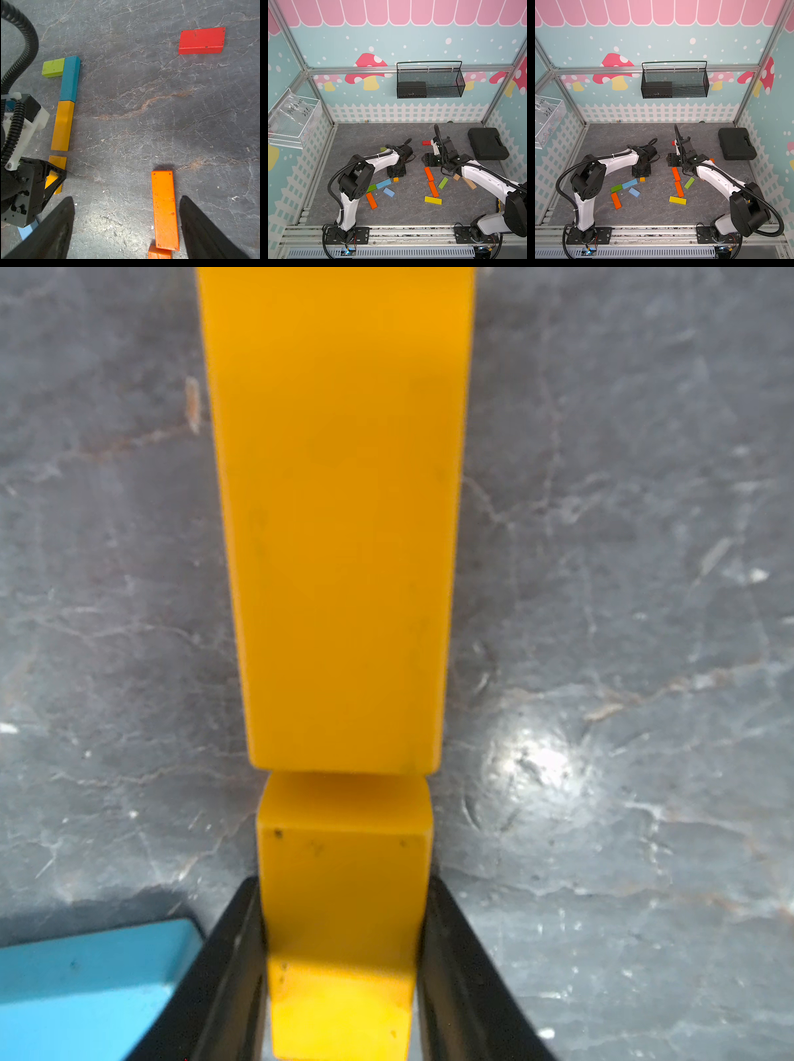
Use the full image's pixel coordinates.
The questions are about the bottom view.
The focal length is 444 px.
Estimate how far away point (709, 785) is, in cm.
8.0
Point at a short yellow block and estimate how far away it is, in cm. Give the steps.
Location: (343, 886)
Endpoints: (264, 915), (421, 920)
Apparent size = √((421 − 264)² + (920 − 915)²) = 157 px
Actual size ≈ 2.9 cm
Depth = focal length × actual size ÷ apparent size = 444 × 2.9 ÷ 157 = 8.2 cm
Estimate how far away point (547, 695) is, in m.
0.076
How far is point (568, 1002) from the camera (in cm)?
10.4
